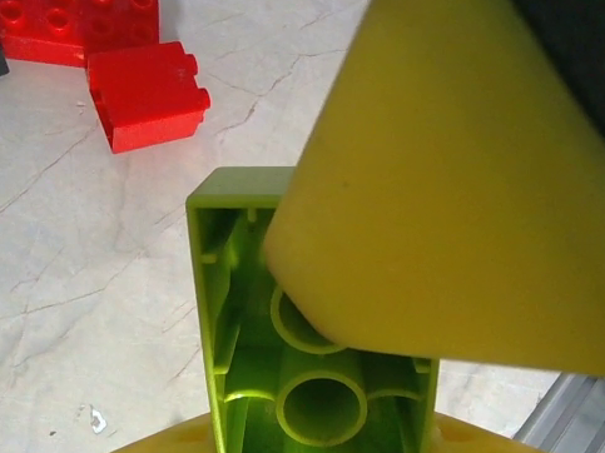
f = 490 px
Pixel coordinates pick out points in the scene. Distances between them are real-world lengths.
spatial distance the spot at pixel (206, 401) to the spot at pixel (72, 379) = 56mm
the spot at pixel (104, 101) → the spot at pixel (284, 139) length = 92mm
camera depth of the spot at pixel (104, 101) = 197mm
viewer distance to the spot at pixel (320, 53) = 277mm
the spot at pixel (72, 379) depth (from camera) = 200mm
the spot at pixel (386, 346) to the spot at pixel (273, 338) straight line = 36mm
